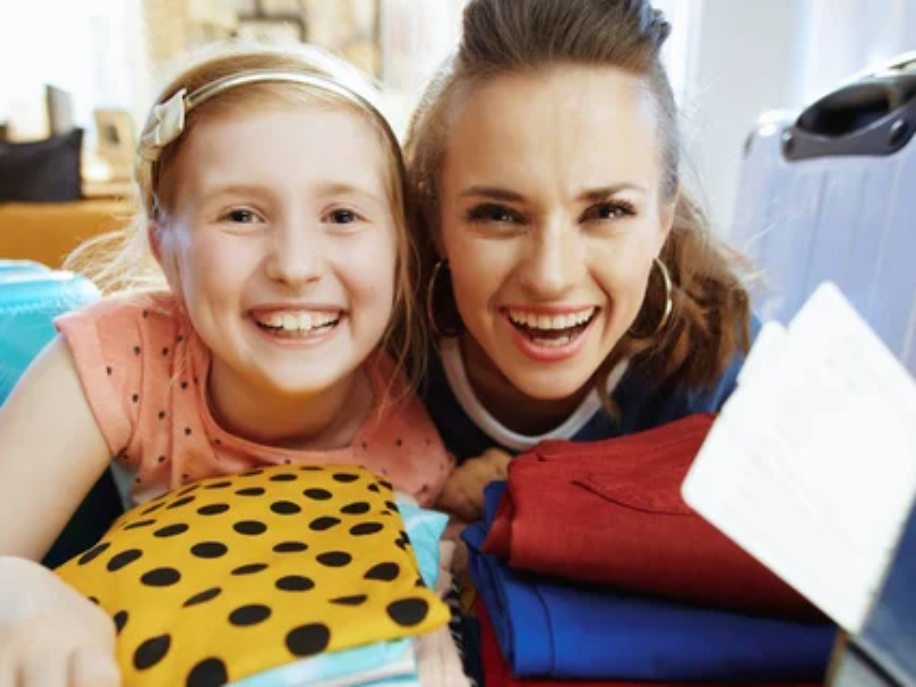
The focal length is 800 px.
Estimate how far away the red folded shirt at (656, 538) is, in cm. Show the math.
Edge pixels: (482, 546), (808, 601)
Physical size ~ 18.2 cm
Size in the image = sqrt((808 - 482)**2 + (601 - 546)**2) = 331 px
Depth = focal length * physical size / size in the image = 800 * 18.2 / 331 = 44.0 cm
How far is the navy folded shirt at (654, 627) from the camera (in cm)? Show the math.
Edge pixels: (465, 531), (817, 681)
Physical size ~ 19.0 cm
Size in the image = sqrt((817 - 465)**2 + (681 - 531)**2) = 383 px
Depth = focal length * physical size / size in the image = 800 * 19.0 / 383 = 39.7 cm
